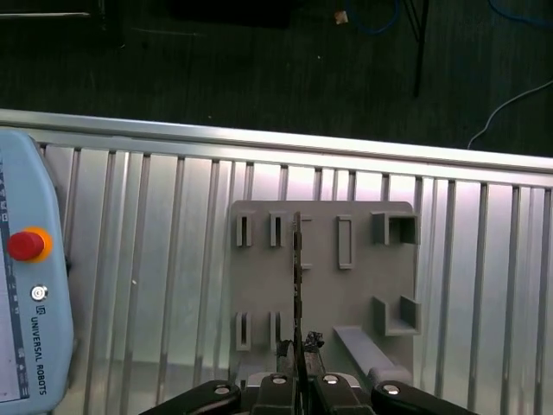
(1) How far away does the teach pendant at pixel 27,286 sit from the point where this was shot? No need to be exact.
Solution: Close to 35 cm.
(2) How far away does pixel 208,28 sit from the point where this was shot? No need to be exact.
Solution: Close to 122 cm.
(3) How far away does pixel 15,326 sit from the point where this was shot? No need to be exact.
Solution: Close to 35 cm.
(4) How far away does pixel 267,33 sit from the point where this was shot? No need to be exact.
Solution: Close to 122 cm.
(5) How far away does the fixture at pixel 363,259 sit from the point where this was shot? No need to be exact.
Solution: Close to 39 cm.
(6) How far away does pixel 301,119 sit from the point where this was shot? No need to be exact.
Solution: Close to 121 cm.
